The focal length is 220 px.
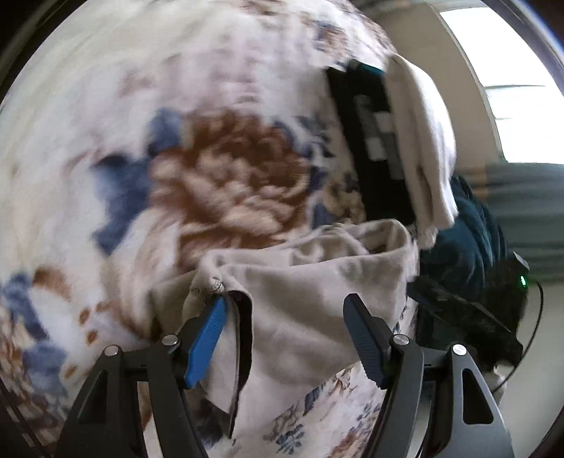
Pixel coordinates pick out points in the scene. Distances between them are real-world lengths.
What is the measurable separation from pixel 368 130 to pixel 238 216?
0.26 meters

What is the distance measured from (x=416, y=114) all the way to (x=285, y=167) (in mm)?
228

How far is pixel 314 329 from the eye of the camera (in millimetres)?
169

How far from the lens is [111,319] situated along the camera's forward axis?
0.11 metres

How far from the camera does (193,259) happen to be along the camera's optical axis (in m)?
0.16

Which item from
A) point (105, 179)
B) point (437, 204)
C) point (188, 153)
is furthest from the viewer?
point (437, 204)

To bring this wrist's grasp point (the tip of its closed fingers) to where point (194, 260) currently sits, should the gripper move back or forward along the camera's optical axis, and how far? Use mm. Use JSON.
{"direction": "forward", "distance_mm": 31}

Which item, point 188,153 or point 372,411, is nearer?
point 188,153

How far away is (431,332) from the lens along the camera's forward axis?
1.884 feet

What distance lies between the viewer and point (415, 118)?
9.35 inches

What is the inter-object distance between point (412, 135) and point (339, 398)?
1.476ft

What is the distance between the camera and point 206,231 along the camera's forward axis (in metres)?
0.17

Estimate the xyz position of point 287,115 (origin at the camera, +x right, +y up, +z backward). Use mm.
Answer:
(6, 149, -219)

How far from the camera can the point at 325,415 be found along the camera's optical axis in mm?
279

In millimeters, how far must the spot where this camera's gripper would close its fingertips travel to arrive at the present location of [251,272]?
34

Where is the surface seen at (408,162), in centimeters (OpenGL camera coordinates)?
(19.5, 12.4, -27.5)

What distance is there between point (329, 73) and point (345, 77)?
0.03 m

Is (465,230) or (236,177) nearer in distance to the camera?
(236,177)

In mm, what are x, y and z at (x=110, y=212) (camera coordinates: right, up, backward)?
(-119, 22, -115)

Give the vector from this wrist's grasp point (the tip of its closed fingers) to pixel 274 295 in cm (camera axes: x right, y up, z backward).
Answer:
(-0.5, -0.4, -2.8)

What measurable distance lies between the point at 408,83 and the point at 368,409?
2.377 feet

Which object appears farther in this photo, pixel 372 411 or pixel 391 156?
pixel 372 411

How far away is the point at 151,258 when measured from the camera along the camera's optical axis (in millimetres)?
137

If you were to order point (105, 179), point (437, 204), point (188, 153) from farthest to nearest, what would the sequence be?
point (437, 204) → point (188, 153) → point (105, 179)

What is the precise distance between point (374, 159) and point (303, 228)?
0.18 meters

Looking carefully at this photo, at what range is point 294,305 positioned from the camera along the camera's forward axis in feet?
0.53

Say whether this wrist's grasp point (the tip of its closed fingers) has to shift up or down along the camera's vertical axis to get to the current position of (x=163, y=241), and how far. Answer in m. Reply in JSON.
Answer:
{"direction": "up", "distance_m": 0.036}
